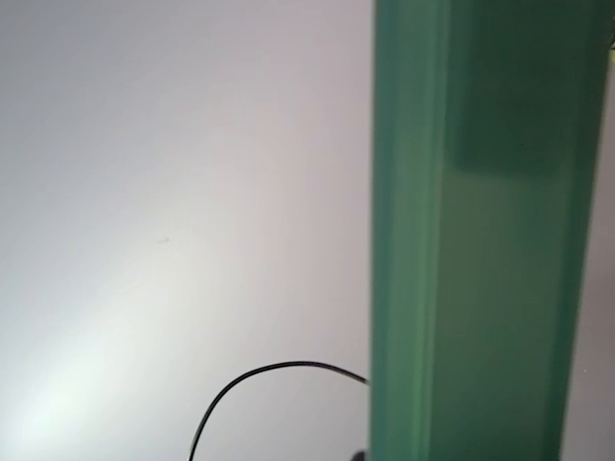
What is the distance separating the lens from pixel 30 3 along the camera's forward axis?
0.648m

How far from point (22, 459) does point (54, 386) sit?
9.9cm

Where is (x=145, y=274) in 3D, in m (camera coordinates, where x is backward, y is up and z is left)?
(-0.647, -0.049, 0.185)

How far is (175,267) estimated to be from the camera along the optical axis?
0.637m

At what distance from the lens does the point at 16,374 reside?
702 millimetres

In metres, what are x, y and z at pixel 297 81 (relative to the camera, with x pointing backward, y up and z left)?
(-0.573, 0.167, 0.005)

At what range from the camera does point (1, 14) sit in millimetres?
658

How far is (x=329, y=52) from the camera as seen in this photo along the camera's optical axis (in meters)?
0.558

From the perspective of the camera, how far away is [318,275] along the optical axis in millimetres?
591

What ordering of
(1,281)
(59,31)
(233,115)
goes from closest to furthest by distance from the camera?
(233,115), (59,31), (1,281)

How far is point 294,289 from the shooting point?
0.601 meters

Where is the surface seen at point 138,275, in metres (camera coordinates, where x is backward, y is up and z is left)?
(-0.650, -0.050, 0.193)

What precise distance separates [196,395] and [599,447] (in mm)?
510

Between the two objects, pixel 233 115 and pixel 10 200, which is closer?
pixel 233 115

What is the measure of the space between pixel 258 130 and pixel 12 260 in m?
0.339

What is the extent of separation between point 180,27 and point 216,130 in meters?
0.120

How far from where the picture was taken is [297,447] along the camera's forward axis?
62.1cm

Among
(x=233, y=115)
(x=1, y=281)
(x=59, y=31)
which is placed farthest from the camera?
(x=1, y=281)

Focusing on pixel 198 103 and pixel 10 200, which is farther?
pixel 10 200

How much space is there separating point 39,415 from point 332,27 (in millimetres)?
581

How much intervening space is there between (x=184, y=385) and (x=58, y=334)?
16.5 cm

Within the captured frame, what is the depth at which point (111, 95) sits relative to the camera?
634mm

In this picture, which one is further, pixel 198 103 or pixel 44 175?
pixel 44 175
